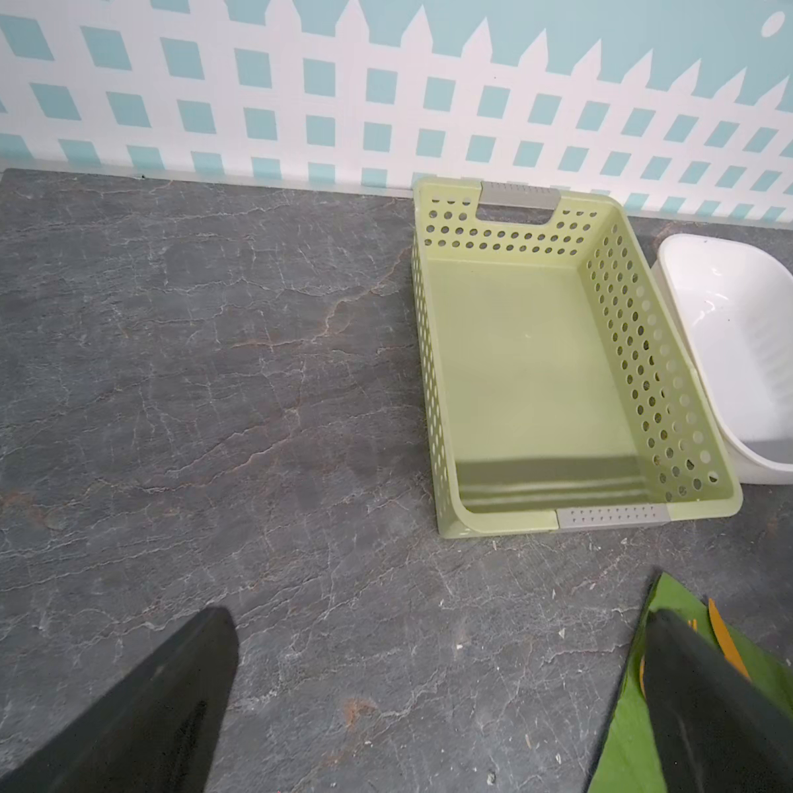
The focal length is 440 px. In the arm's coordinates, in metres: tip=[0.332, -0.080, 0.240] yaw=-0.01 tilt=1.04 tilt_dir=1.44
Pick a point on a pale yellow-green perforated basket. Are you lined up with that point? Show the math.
Pale yellow-green perforated basket: at (541, 357)
Where the gripper would land if it went straight down: (362, 668)
Error right in the picture ≈ 0.153 m
Error up in the picture ≈ 0.241 m
Picture right, in the arm's axes = (cos(yaw), sin(yaw)) = (cos(-0.01), sin(-0.01)) = (1.000, -0.010)
Picture up, in the arm's axes = (-sin(yaw), cos(yaw)) = (0.010, 1.000)
Move = error right × picture right + error up × picture up = 0.153 × (1.000, -0.010) + 0.241 × (0.010, 1.000) = (0.155, 0.239) m
Target = tip + move = (0.332, -0.080) + (0.155, 0.239) = (0.487, 0.159) m
Length of the move = √(0.155² + 0.239²) = 0.285 m
Lined up (within 0.02 m)? 0.285 ≥ 0.02, so no
